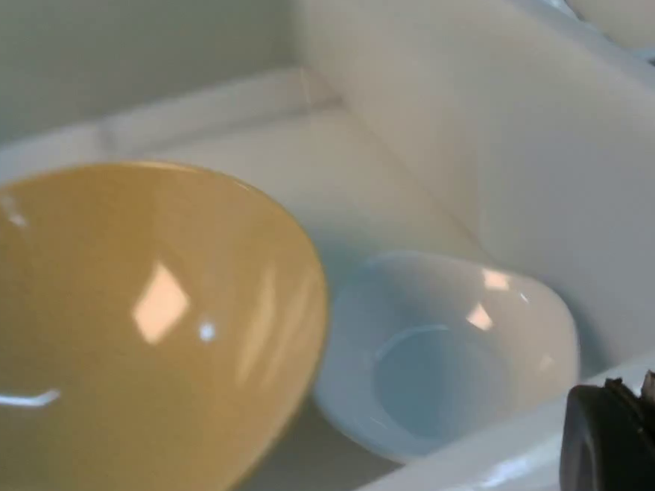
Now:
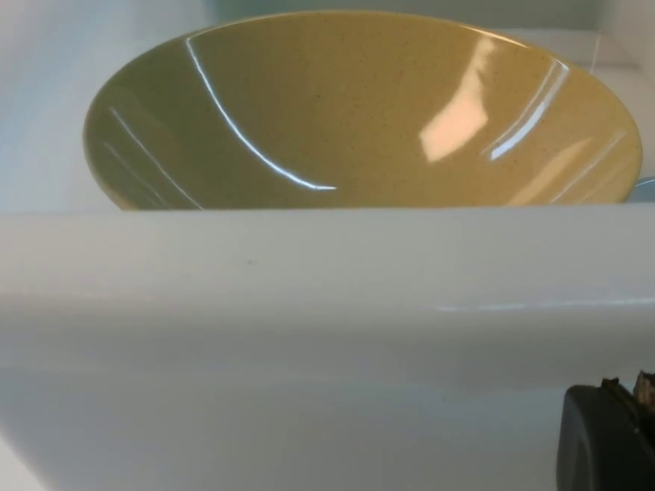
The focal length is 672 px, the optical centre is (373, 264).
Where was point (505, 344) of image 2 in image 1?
out of view
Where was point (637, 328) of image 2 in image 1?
out of view
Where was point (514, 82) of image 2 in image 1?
[206, 213]
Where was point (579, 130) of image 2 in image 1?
[271, 259]
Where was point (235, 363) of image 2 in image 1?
out of view
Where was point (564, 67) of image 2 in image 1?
[244, 193]
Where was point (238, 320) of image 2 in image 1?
out of view
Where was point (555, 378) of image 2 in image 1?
out of view
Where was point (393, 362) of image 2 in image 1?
out of view
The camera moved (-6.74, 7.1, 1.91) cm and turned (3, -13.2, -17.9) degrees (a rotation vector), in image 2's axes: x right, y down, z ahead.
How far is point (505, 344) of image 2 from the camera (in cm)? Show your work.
Match in image 1: out of view, so can't triangulate
Estimated depth ≈ 10.2 cm
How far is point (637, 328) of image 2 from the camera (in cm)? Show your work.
Match in image 1: out of view, so can't triangulate
Estimated depth ≈ 10.1 cm
